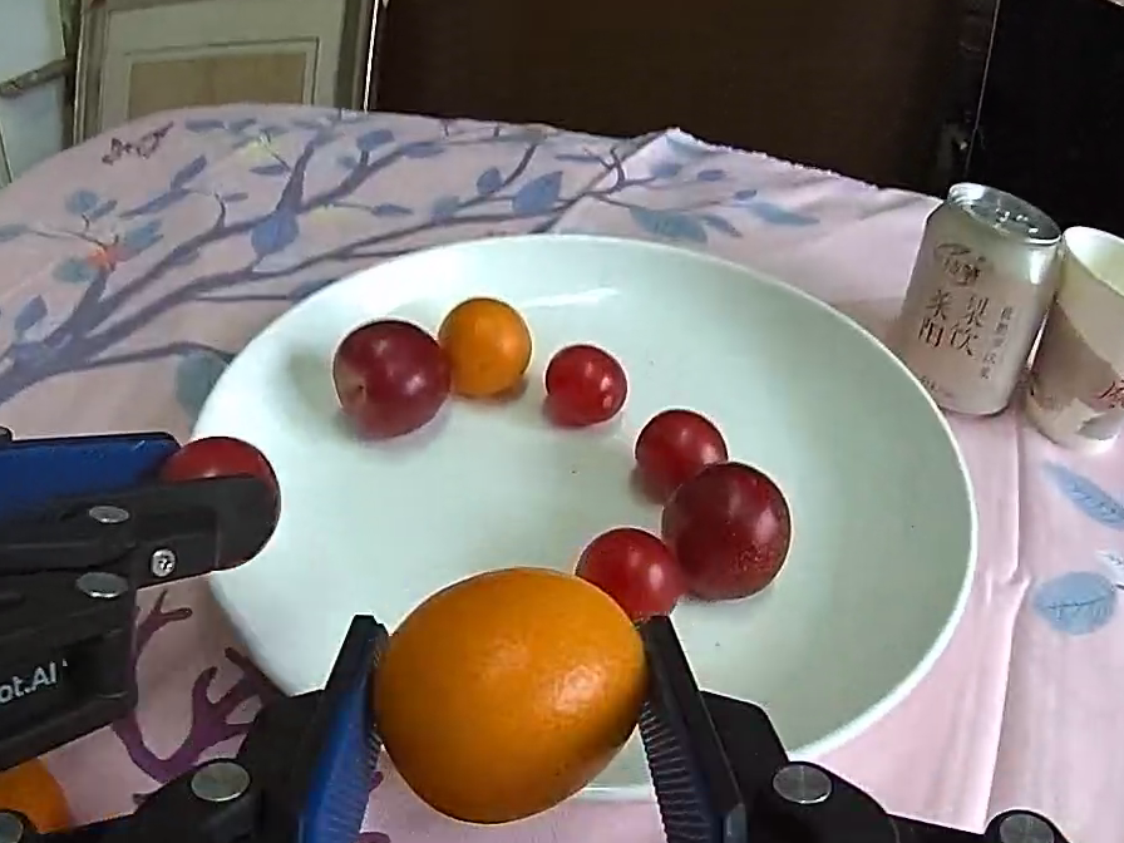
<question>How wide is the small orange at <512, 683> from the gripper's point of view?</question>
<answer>3.9 centimeters</answer>
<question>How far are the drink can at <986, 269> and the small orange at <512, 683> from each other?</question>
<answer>26.8 centimeters</answer>
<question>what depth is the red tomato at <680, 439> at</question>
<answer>24.3 centimeters</answer>
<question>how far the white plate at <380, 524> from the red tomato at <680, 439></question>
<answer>10.0 centimeters</answer>
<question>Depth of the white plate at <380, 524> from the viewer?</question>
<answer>24.7 centimeters</answer>
